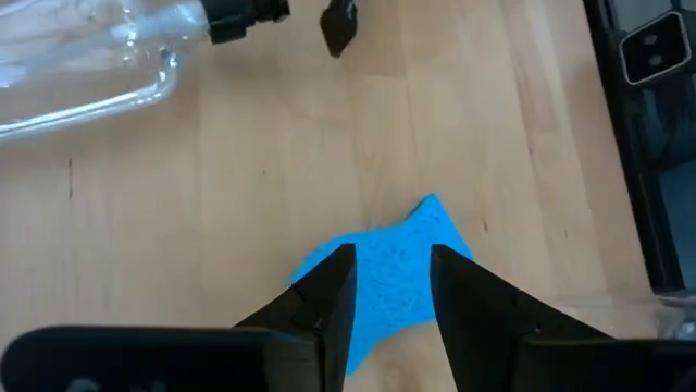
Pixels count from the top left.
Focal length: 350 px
Which of these two is further from the camera: point <35, 186>, point <386, 115>?
Answer:
point <386, 115>
Please tell me the depth of point <449, 155> as seen from the camera. Measure in cm.
Answer:
26 cm
Depth estimate for point <81, 170>, please. Measure in cm.
Answer:
20 cm
Is point <395, 98> in front of point <207, 229>, as seen from the camera? Yes or no?
Answer:
no
Is the gap between the camera and point <375, 174> smaller than 56 cm? Yes or no?
Answer:
yes
